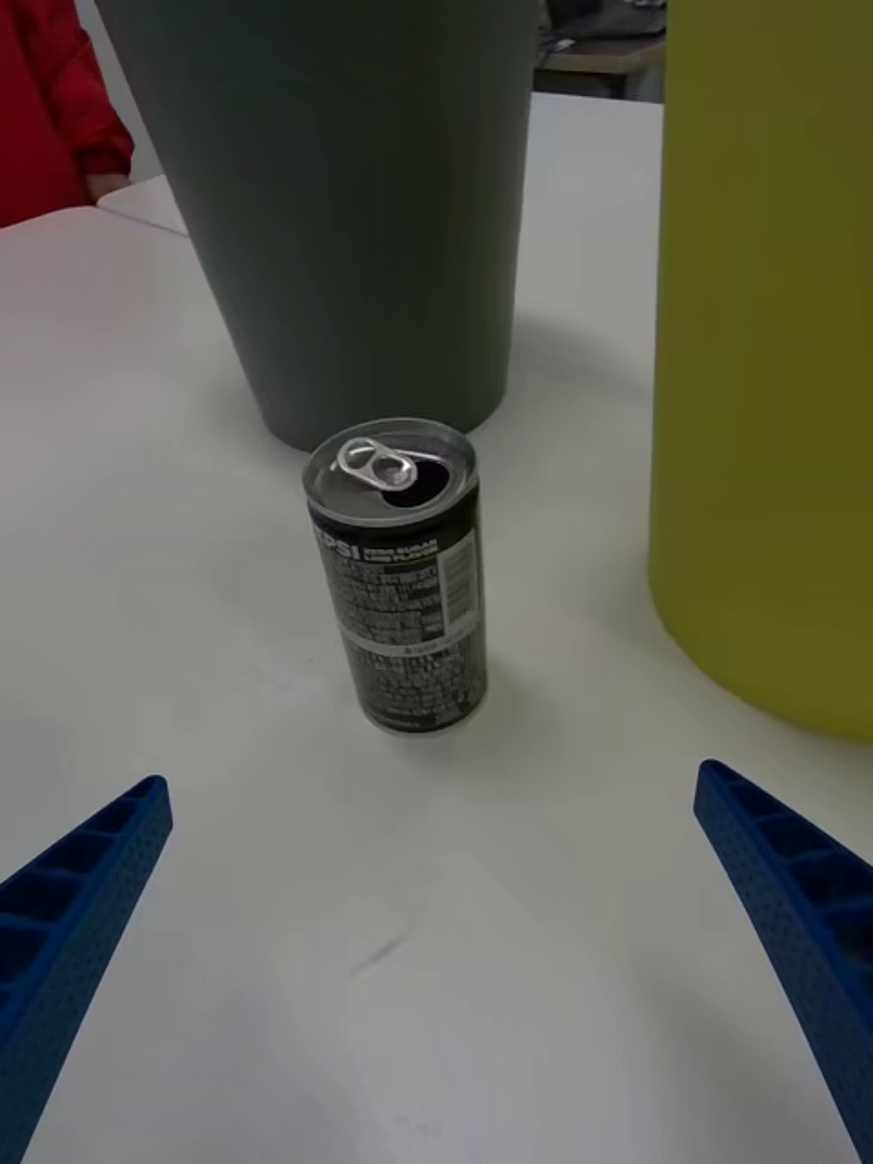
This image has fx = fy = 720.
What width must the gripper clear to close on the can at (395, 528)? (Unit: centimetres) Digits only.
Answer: 4.7
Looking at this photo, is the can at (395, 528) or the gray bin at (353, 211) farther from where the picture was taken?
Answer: gray bin
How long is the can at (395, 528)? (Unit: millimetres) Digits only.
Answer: 111
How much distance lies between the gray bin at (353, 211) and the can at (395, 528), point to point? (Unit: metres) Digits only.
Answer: 0.176
